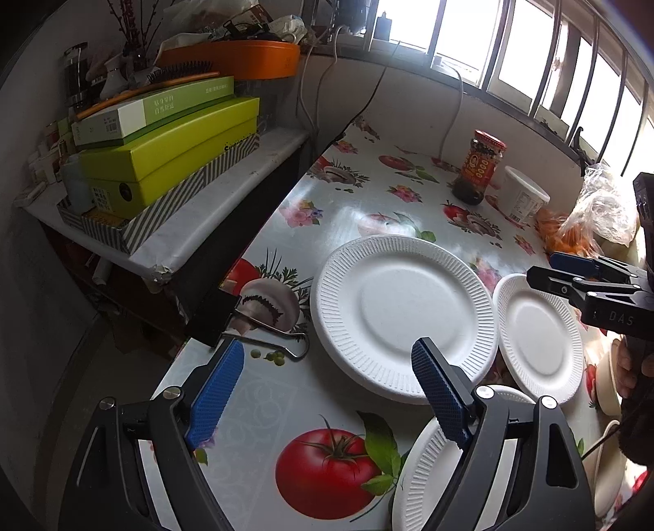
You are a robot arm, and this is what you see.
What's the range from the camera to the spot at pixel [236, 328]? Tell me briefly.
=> Looks like 0.184 meters.
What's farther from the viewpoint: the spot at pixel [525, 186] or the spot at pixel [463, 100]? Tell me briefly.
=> the spot at pixel [463, 100]
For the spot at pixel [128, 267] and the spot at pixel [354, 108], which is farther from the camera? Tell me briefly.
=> The spot at pixel [354, 108], I'd say.
